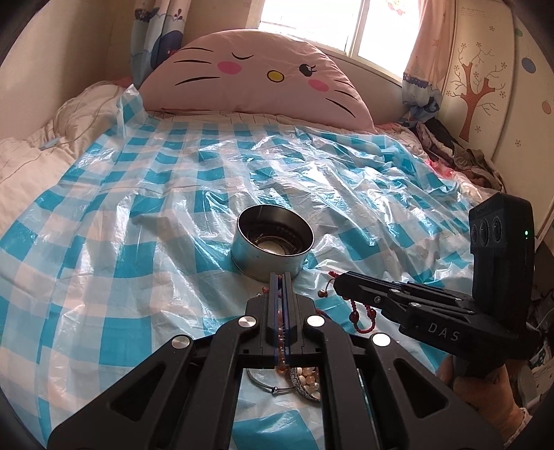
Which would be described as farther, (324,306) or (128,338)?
(324,306)

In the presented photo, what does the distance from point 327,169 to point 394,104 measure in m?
1.19

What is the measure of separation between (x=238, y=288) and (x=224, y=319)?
4.0cm

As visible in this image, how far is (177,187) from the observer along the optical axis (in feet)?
1.12

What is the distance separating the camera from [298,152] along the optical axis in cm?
57.6

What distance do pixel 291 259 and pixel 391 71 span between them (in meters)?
1.66

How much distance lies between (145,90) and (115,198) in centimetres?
64.3

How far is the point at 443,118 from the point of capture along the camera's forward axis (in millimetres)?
1139

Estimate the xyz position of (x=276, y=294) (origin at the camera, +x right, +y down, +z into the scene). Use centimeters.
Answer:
(0.1, 3.4, 10.2)

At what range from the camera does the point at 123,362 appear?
4.76 inches

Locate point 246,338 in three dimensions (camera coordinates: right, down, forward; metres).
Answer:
(-0.011, 0.043, 0.072)

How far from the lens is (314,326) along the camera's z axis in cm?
7.5

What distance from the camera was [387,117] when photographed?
1.19 m

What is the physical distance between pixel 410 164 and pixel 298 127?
0.45m

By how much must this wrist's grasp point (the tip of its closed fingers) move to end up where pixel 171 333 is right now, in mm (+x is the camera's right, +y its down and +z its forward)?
(-92, 61, 26)

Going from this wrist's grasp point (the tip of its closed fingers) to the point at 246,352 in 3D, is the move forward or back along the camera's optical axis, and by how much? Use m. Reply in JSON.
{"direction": "back", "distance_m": 0.063}

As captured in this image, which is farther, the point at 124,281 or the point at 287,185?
the point at 287,185

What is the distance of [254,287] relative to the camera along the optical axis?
237 millimetres

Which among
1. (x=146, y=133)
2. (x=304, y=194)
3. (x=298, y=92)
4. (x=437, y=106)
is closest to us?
(x=304, y=194)

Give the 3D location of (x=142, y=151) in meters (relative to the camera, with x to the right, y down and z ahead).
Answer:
(-0.347, -0.194, 0.455)

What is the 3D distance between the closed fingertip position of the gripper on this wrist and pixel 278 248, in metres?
0.17

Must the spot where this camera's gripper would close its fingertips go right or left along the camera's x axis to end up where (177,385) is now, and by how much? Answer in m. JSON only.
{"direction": "left", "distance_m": 0.029}

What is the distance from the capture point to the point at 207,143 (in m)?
0.57

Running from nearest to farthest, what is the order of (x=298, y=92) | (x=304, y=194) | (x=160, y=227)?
(x=160, y=227) → (x=304, y=194) → (x=298, y=92)

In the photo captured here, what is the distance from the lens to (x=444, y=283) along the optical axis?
0.27m

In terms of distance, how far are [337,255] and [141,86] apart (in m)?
0.92

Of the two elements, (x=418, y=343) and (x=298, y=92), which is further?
(x=298, y=92)
